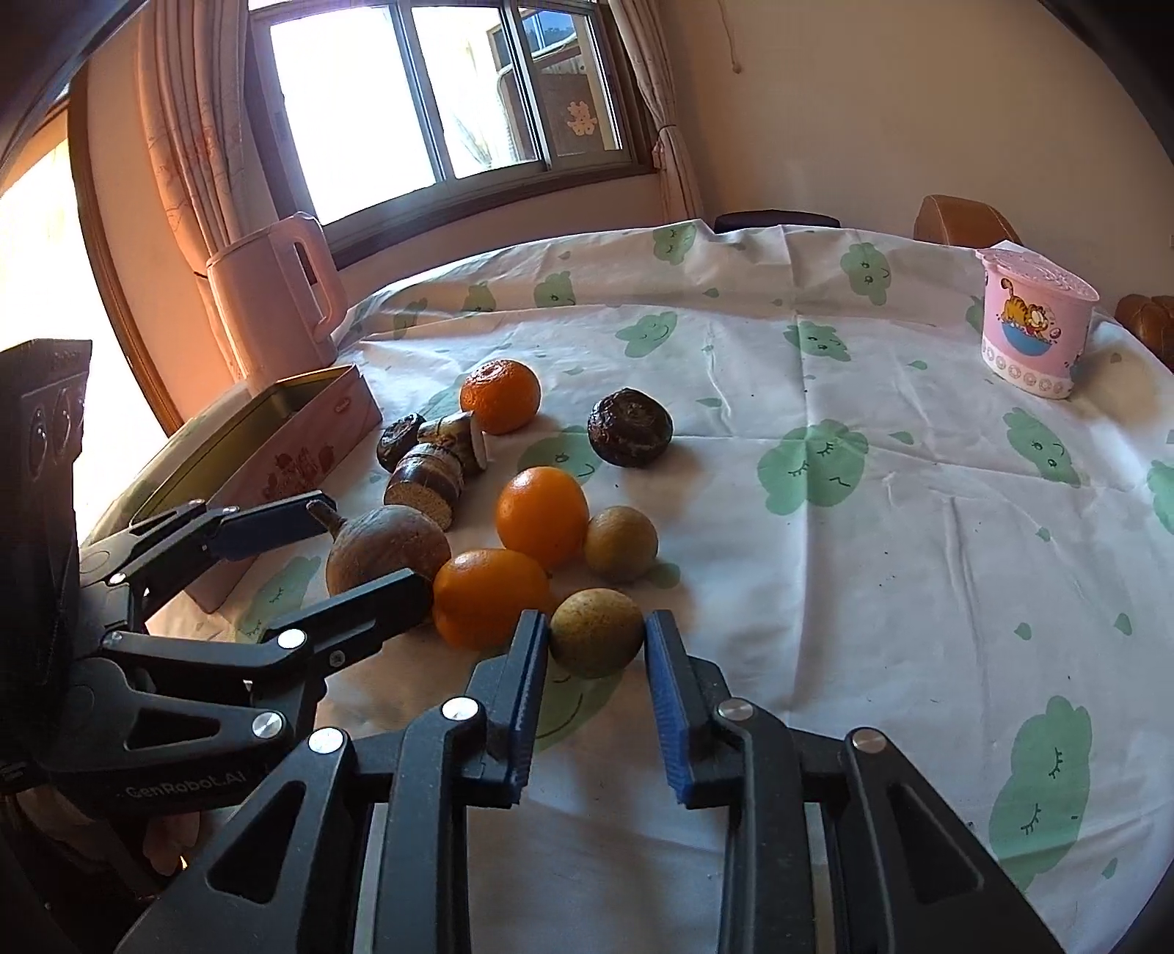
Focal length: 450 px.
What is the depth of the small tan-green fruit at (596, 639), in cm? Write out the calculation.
True size ≈ 2.4 cm
Edge pixels: (596, 588), (596, 678)
Size in the image = 678 - 588 = 90 px
Distance from the camera = focal length · true size / size in the image = 450 · 2.4 / 90 = 12.0 cm
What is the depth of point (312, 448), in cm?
25.7
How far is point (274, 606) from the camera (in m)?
0.180
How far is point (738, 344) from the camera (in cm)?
27.1
